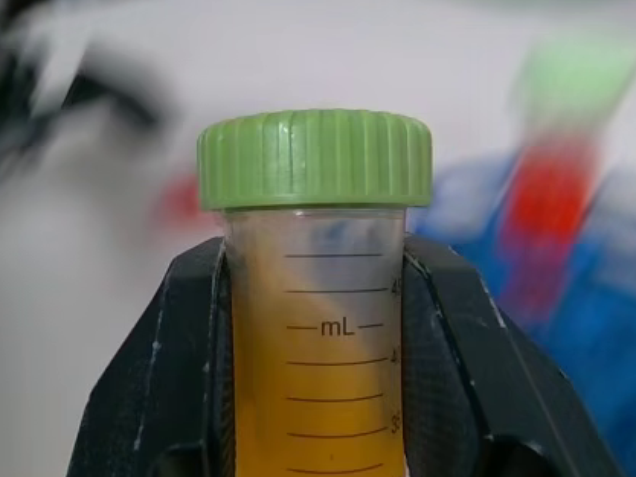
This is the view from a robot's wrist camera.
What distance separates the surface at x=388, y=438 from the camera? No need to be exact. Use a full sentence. Seen from the camera, the surface at x=388, y=438 lies at a depth of 9 centimeters.
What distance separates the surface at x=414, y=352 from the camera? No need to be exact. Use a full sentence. Seen from the camera, the surface at x=414, y=352 lies at a depth of 8 centimeters.
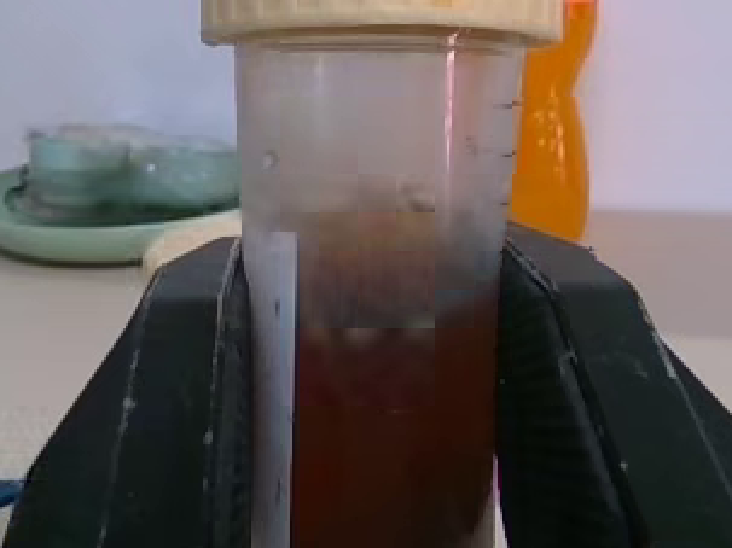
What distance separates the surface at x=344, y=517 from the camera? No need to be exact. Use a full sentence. Seen from the camera, the surface at x=344, y=517 lies at a depth of 8 centimeters.
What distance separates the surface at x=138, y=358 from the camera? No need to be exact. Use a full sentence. Seen from the camera, the surface at x=138, y=358 lies at a depth of 7 centimeters.
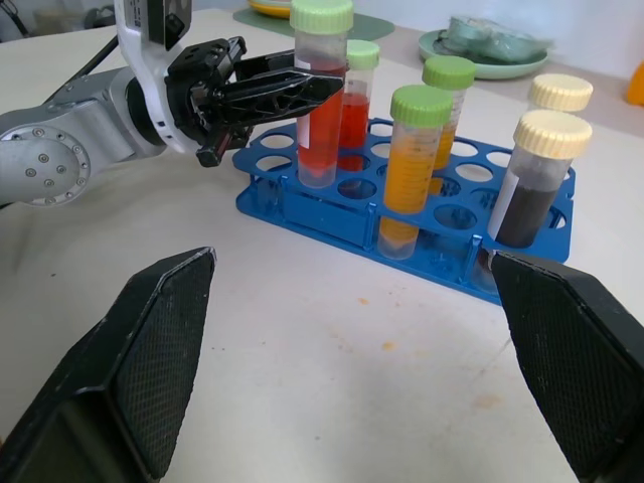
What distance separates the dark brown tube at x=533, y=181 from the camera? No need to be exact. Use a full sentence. Seen from the camera, the dark brown tube at x=533, y=181 lies at a depth of 22 centimeters.
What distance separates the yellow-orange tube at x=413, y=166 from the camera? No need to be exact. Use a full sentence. Seen from the camera, the yellow-orange tube at x=413, y=166 lies at a depth of 24 centimeters.
